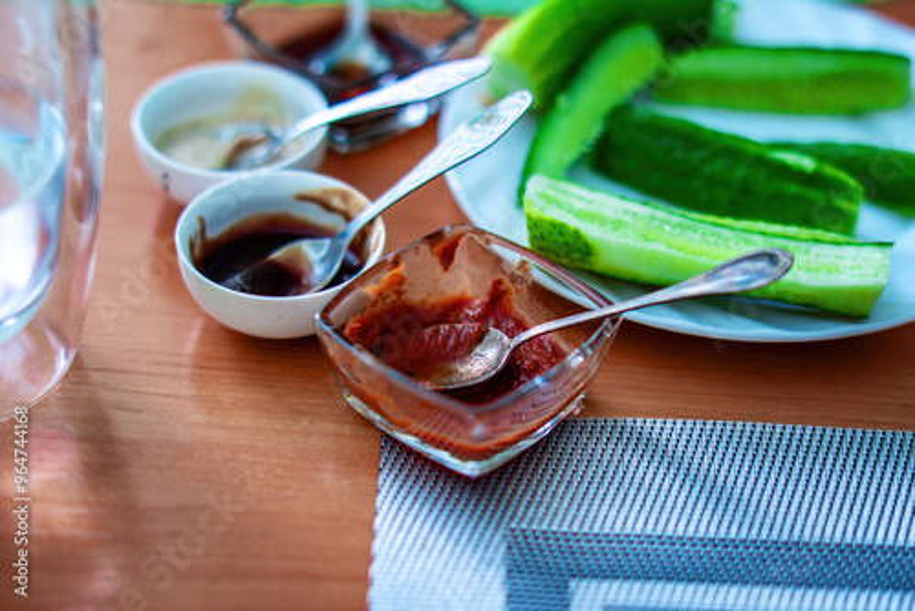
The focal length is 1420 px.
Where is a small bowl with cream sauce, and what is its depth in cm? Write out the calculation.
Pixel: (218, 121)
Edge pixels: (134, 141), (324, 99)
Size in pixels = sqrt((324 - 134)^2 + (141 - 99)^2) = 195 px
Actual size ≈ 7.8 cm
Depth = focal length * actual size / size in pixels = 1420 * 7.8 / 195 = 56.8 cm
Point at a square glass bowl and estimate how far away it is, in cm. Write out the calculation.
Pixel: (416, 306)
Edge pixels: (317, 324), (599, 368)
Size in pixels = sqrt((599 - 317)^2 + (368 - 324)^2) = 285 px
Actual size ≈ 8.9 cm
Depth = focal length * actual size / size in pixels = 1420 * 8.9 / 285 = 44.3 cm
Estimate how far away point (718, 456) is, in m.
0.460
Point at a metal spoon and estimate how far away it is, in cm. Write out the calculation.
Pixel: (685, 289)
Edge pixels: (414, 377), (791, 257)
Size in pixels = sqrt((791 - 414)^2 + (377 - 257)^2) = 396 px
Actual size ≈ 12.4 cm
Depth = focal length * actual size / size in pixels = 1420 * 12.4 / 396 = 44.5 cm
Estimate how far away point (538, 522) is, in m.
0.438
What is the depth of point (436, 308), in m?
0.476
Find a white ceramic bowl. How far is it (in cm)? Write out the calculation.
Pixel: (244, 207)
Edge pixels: (194, 297), (350, 187)
Size in pixels = sqrt((350 - 194)^2 + (297 - 187)^2) = 191 px
Actual size ≈ 6.6 cm
Depth = focal length * actual size / size in pixels = 1420 * 6.6 / 191 = 49.1 cm
